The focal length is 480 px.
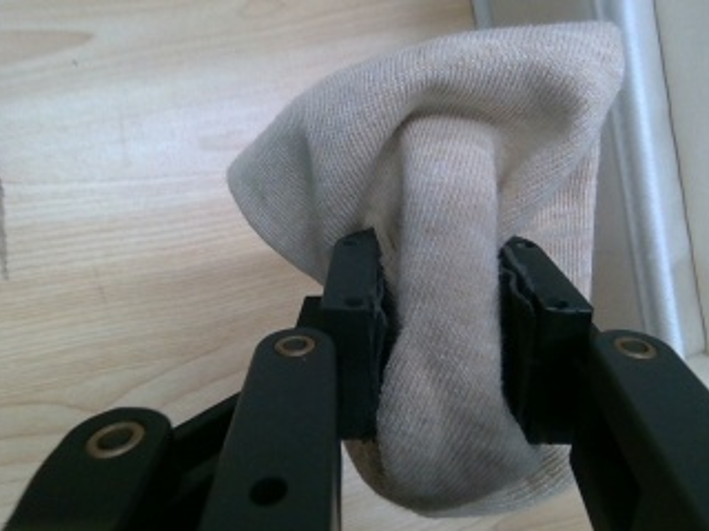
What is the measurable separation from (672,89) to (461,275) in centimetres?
24.0

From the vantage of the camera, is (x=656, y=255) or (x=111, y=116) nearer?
(x=656, y=255)

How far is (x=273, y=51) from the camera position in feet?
0.73

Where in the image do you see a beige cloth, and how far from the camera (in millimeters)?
[448, 222], 83 millimeters

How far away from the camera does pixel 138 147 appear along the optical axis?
217mm

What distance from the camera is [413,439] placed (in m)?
0.08

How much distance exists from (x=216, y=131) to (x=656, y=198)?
0.18 metres

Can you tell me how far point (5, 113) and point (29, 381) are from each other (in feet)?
0.37

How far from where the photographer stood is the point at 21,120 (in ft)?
0.69

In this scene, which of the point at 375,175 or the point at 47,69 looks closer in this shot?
the point at 375,175

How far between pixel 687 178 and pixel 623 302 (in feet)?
0.42

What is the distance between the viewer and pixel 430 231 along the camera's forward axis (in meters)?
0.08

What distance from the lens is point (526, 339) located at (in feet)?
0.26

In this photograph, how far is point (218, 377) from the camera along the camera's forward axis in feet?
0.74

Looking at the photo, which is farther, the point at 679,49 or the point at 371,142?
the point at 679,49

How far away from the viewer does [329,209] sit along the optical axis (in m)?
0.10

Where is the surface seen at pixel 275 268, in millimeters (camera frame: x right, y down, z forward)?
(-36, 2, 227)

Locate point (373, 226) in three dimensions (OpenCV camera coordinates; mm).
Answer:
(4, -8, 99)
